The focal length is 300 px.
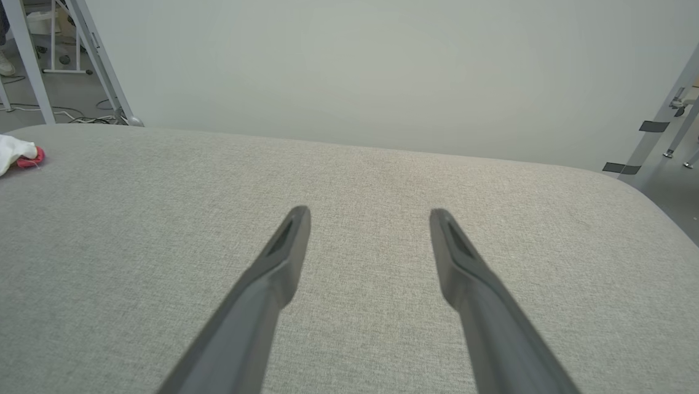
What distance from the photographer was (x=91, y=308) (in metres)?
0.239

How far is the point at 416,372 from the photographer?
8.10 inches

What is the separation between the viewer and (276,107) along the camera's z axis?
0.692 m

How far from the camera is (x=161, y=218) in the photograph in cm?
31.4

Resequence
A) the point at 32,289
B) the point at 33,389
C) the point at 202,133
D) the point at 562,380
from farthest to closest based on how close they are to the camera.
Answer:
1. the point at 202,133
2. the point at 32,289
3. the point at 33,389
4. the point at 562,380

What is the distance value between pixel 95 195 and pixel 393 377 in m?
0.371

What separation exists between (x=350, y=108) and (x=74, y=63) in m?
2.411

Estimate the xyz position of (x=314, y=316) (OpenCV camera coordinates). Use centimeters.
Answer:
(-2.7, 9.2, 23.4)

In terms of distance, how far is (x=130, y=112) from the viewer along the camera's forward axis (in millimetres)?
816

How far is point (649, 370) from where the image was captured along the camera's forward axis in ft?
0.671

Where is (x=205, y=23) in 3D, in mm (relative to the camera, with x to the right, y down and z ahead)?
(-298, -358, 612)

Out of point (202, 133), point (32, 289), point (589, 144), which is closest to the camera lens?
point (32, 289)

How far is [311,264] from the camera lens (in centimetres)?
27.1

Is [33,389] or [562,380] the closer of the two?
[562,380]

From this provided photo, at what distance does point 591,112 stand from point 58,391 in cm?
77.4

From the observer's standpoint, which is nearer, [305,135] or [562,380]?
[562,380]

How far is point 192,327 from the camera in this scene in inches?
8.96

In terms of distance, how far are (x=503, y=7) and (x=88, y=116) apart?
179.3 cm

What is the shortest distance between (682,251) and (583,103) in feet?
1.053

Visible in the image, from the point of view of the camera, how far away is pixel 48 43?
204.6 centimetres

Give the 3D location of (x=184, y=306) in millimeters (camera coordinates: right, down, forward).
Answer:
(-129, 86, 240)

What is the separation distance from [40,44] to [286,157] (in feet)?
9.441

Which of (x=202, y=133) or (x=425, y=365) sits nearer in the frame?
(x=425, y=365)
